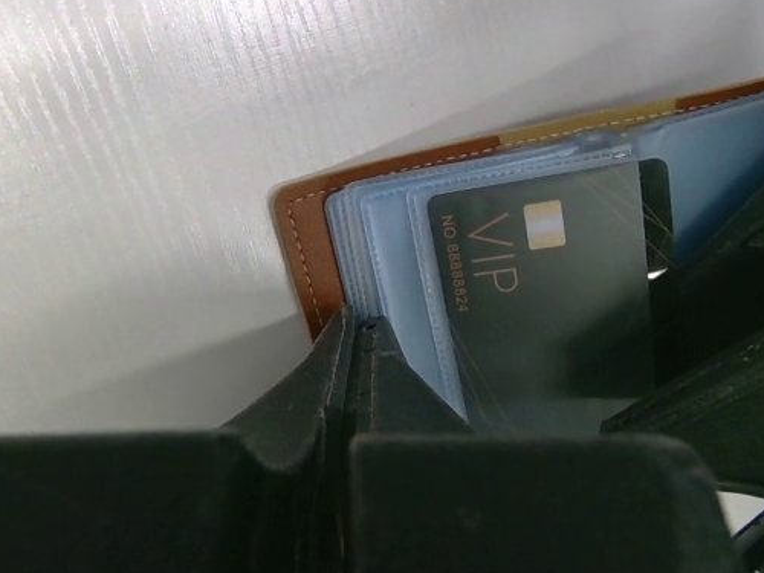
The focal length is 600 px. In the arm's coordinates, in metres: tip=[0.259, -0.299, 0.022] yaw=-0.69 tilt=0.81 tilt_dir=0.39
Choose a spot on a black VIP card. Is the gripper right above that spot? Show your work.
Black VIP card: at (549, 258)
Spot straight below the gripper: (354, 322)
Gap right in the image ≈ 0.036 m
Gap up in the image ≈ 0.019 m
Image right, in the arm's axes = (cos(yaw), sin(yaw)) = (cos(-0.69), sin(-0.69)) = (0.771, -0.637)
Image up, in the arm's axes = (-sin(yaw), cos(yaw)) = (0.637, 0.771)
Move = gap right × image right + gap up × image up = 0.036 × (0.771, -0.637) + 0.019 × (0.637, 0.771) = (0.040, -0.008) m
New position = tip + move = (0.259, -0.299) + (0.040, -0.008) = (0.299, -0.307) m
Length of the move = √(0.040² + (-0.008)²) = 0.041 m
Lined up (within 0.02 m)? 0.041 ≥ 0.02, so no
